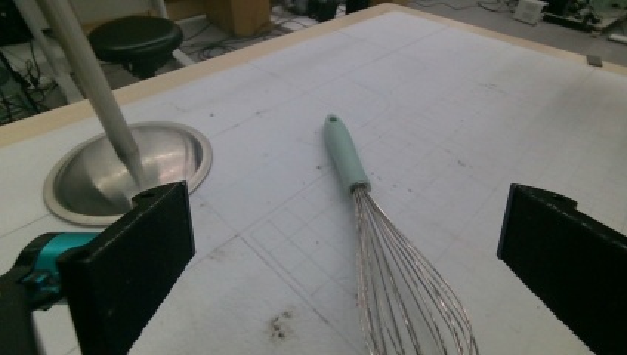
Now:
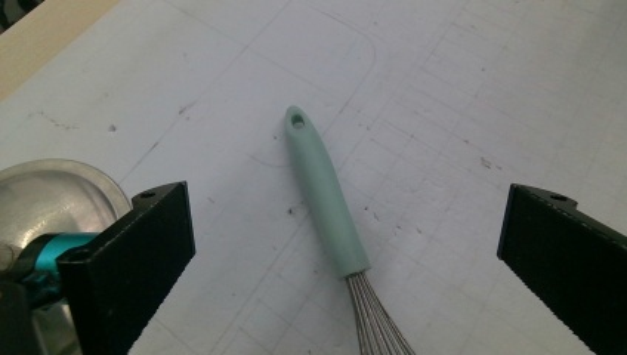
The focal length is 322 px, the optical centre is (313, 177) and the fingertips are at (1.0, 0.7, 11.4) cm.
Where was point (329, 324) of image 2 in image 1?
[334, 229]
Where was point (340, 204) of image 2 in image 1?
[355, 154]
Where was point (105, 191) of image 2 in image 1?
[199, 140]
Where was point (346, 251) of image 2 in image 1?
[354, 173]
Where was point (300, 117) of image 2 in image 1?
[335, 119]
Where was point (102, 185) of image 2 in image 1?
[198, 137]
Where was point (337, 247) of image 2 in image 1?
[347, 169]
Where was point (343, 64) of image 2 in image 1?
[367, 106]
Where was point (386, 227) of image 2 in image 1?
[386, 184]
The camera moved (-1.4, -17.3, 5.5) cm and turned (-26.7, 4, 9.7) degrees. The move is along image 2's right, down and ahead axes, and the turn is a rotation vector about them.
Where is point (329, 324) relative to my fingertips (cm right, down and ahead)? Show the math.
Same point in image 1: (334, 229)
Lens distortion: small
Corrected for the turn = (334, 229) rotated by (26.7, -4, -9.7) degrees = (307, 74)
Shift in y = 74 − 324 = -250 px
Pixels from centre = 74 − 177 = -103 px
Depth = (focal length × move down − pixels from centre × move ahead) ÷ shift = (322 × (-17.3) − (-103) × 5.5) ÷ (-250) = (-5570.6 − (-566.5)) ÷ (-250) = -5004.1 ÷ (-250) = 20.0 cm
Right of the camera = (x − centre x) × depth ÷ focal length = (329 − 313) × 20.0 ÷ 322 = 1.0 cm
Down from the camera = (y − centre y) × depth ÷ focal length = (324 − 177) × 20.0 ÷ 322 = 9.1 cm
Offset = (right, down, depth) − fingertips = (1.0, 9.1, 20.0) − (1.0, 0.7, 11.4) = (0.0, 8.4, 8.6) cm
Would the fingertips close on that exact spot? no
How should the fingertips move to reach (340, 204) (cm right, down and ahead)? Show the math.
Same point in image 1: (355, 154)
Lens distortion: small
Corrected for the turn = (355, 154) rotated by (26.7, -4, -9.7) degrees = (318, -20)
Shift in y = -20 − 204 = -224 px
Pixels from centre = -20 − 177 = -197 px
Depth = (focal length × move down − pixels from centre × move ahead) ÷ shift = (322 × (-17.3) − (-197) × 5.5) ÷ (-224) = (-5570.6 − (-1083.5)) ÷ (-224) = -4487.1 ÷ (-224) = 20.0 cm
Right of the camera = (x − centre x) × depth ÷ focal length = (340 − 313) × 20.0 ÷ 322 = 1.7 cm
Down from the camera = (y − centre y) × depth ÷ focal length = (204 − 177) × 20.0 ÷ 322 = 1.7 cm
Offset = (right, down, depth) − fingertips = (1.7, 1.7, 20.0) − (1.0, 0.7, 11.4) = (0.7, 1.0, 8.6) cm
Would the fingertips close on that exact spot? no
